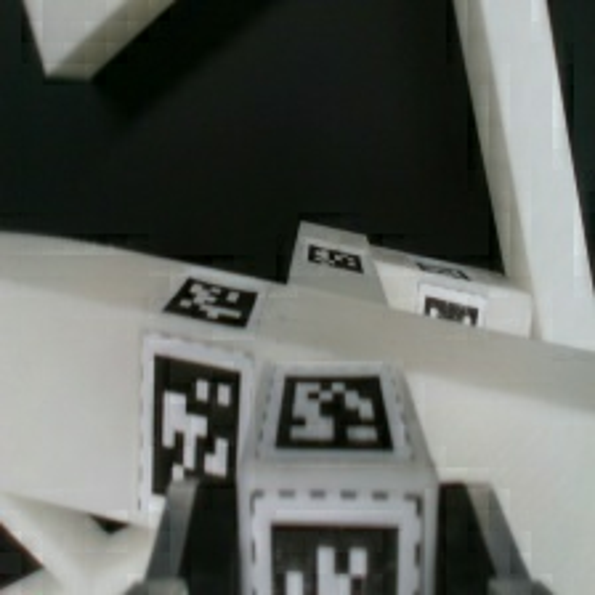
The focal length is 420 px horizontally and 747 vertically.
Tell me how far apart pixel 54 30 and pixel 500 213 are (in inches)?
6.87

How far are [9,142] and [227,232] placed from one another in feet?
0.333

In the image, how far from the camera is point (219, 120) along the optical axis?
0.601 ft

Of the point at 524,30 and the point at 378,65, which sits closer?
the point at 524,30

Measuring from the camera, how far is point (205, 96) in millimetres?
182

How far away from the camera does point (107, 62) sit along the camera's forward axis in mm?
182

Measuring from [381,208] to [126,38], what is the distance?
11.5 cm

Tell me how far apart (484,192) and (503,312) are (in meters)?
0.041

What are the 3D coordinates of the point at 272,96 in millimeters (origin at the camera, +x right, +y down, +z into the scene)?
(-13, -47, 180)

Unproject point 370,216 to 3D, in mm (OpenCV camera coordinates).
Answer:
(30, -19, 185)

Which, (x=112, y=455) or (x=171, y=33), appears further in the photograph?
(x=171, y=33)

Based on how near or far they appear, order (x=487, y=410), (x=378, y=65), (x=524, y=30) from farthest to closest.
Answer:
(x=378, y=65) → (x=524, y=30) → (x=487, y=410)

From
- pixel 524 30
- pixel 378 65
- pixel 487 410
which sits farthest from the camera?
pixel 378 65

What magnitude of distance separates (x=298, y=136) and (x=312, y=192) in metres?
0.015

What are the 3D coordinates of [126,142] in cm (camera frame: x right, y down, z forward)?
(-7.8, -3.8, 18.7)

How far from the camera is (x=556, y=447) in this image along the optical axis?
0.323ft

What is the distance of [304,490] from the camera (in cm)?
6.2

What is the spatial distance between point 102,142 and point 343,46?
0.109 metres

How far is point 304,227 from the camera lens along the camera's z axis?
169 mm

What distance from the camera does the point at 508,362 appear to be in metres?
0.104

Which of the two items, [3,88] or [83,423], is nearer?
[83,423]

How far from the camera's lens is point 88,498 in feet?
0.339

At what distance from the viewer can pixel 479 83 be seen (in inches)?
6.35
